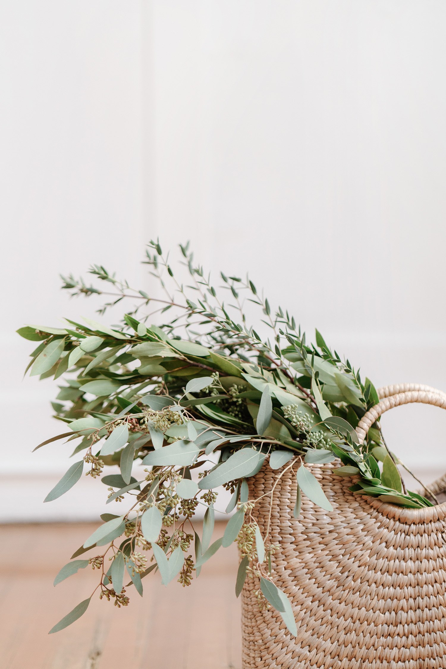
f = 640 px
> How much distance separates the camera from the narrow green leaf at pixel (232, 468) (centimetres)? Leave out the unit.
67.9
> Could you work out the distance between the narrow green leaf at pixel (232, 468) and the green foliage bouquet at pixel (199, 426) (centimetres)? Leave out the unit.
8.1
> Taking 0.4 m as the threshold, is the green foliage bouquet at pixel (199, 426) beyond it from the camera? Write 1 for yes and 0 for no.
1
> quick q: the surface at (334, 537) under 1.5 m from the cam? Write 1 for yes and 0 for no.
1
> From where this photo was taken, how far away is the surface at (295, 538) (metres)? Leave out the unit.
0.732
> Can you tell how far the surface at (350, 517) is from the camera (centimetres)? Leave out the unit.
72.8
